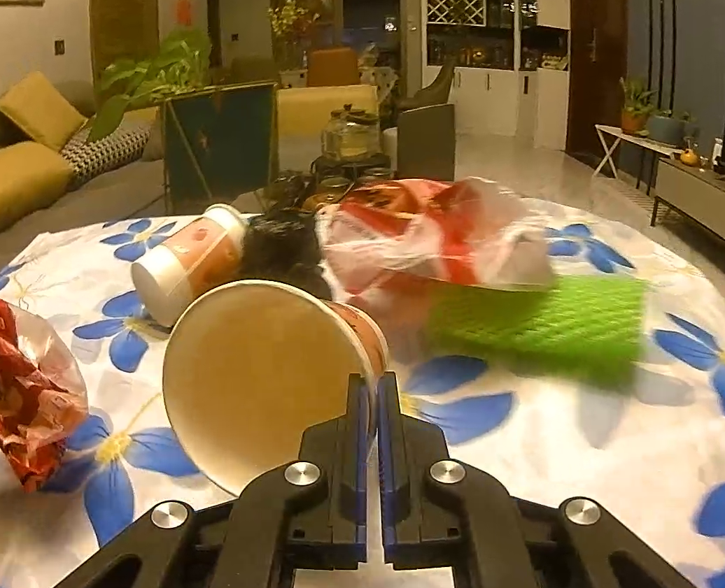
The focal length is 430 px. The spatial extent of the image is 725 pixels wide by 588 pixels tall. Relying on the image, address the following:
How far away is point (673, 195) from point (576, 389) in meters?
2.194

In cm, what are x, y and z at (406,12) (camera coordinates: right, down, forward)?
(48.2, -320.4, 416.7)

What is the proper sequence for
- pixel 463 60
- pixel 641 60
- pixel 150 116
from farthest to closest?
pixel 463 60 > pixel 641 60 > pixel 150 116

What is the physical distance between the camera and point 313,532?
69 millimetres

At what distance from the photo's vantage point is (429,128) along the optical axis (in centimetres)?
202.6

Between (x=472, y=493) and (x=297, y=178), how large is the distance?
3.329 feet

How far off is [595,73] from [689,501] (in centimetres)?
417.1

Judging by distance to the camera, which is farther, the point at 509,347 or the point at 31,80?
the point at 31,80

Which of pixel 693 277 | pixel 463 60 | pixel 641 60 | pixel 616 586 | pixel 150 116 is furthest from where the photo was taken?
pixel 463 60

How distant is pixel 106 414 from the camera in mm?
208

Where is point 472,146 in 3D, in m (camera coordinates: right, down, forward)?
(1.051, -1.421, 3.921)

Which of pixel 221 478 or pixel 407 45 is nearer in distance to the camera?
pixel 221 478

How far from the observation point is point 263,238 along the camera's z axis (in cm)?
24.9

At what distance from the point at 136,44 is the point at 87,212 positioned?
7.882 ft

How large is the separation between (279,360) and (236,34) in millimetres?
5559

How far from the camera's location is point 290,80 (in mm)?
3053

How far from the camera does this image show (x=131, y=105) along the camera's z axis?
1.789ft

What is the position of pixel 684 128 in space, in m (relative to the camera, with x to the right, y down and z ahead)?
(1.886, -0.966, 1.893)

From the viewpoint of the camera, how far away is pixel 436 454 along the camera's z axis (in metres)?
0.089

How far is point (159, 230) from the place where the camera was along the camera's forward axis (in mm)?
450

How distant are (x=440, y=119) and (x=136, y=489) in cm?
216.2

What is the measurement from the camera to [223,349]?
0.134 m
